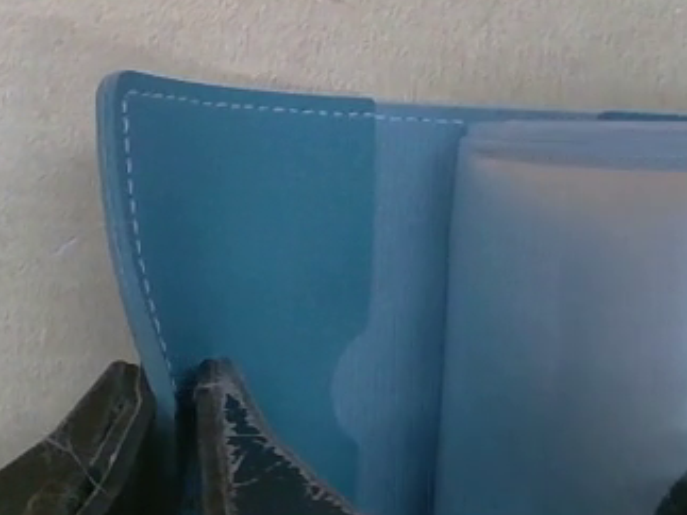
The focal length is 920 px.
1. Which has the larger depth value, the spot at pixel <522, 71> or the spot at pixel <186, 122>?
the spot at pixel <522, 71>
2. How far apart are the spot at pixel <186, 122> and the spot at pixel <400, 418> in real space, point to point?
6.5 centimetres
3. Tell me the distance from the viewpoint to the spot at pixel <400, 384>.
16.7 centimetres
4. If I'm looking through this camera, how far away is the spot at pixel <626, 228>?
14.5 centimetres
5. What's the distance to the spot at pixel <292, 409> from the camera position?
15.9 centimetres
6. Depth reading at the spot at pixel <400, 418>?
16.7 centimetres
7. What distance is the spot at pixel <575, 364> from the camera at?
15.0 centimetres
